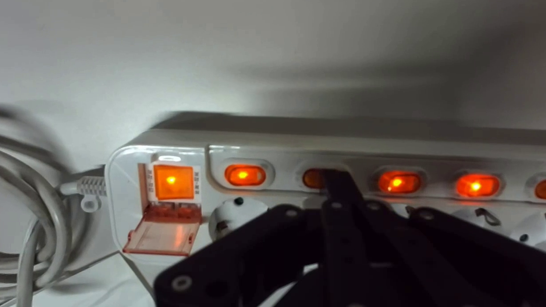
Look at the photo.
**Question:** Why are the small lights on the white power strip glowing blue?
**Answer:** They aren't blue; the lights are glowing orange to red.

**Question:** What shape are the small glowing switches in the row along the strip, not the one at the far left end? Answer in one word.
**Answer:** Oval

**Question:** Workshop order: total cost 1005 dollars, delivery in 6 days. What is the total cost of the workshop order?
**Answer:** 1005 dollars

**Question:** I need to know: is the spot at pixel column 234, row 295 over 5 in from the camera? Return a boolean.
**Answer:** False

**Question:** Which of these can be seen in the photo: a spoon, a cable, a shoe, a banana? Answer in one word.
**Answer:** Cable

